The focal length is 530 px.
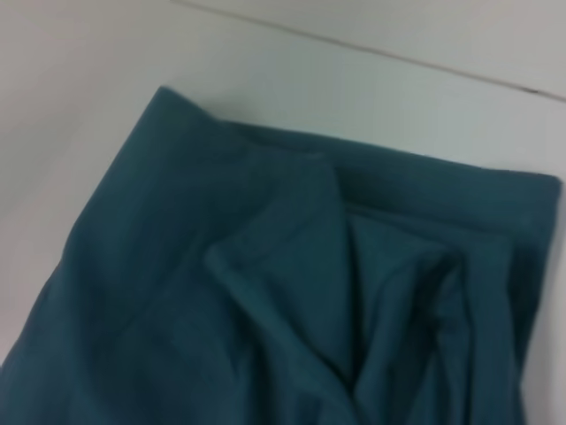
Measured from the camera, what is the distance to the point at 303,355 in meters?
0.26

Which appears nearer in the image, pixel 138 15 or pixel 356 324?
pixel 356 324

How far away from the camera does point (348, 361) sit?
0.850 ft

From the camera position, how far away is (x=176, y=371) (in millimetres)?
281

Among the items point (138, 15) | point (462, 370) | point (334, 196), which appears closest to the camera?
point (462, 370)

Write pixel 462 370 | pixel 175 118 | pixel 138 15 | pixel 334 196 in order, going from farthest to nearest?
pixel 138 15, pixel 175 118, pixel 334 196, pixel 462 370

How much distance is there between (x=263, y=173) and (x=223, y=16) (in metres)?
0.17

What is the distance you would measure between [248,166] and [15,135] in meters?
0.21

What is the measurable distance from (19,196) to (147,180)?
0.410ft

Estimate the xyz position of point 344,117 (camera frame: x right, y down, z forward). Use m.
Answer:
(0.038, -0.066, 0.362)

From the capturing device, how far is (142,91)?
41.1 centimetres

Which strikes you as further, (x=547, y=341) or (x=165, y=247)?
(x=165, y=247)

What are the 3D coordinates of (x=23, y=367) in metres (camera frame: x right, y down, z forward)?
(-0.144, 0.082, 0.293)

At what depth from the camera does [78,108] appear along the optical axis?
41.8cm

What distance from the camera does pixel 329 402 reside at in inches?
9.94

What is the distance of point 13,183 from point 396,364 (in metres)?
0.31

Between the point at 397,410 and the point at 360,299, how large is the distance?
0.05 metres

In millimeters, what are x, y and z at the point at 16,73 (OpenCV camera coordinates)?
(-227, -118, 451)

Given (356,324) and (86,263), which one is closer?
(356,324)

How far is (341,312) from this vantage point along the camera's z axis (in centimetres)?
26.7

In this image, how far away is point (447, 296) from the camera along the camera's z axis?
271 mm

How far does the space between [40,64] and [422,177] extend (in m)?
0.33

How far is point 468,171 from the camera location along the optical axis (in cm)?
31.9
